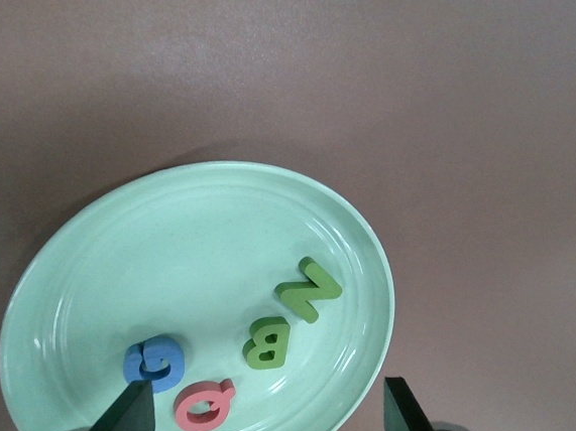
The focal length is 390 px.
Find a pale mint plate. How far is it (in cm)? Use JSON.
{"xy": [171, 262], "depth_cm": 20.0}
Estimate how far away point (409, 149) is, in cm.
22.8
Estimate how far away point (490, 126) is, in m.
0.241
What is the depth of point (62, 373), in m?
0.191
